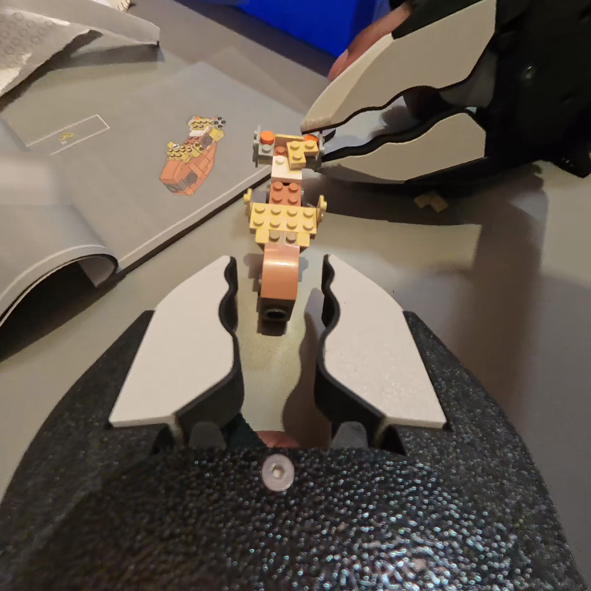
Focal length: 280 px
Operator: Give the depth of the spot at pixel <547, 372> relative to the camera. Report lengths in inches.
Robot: Approx. 6.5 inches
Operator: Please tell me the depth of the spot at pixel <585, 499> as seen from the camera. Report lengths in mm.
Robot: Approx. 147 millimeters
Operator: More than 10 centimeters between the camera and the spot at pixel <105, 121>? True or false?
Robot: True
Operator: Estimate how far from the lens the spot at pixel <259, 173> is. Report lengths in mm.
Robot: Approx. 187 millimeters
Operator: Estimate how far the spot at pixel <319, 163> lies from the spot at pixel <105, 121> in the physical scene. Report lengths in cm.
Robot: Approx. 16.6 centimeters
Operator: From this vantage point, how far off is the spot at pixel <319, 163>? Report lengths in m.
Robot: Approx. 0.152 meters
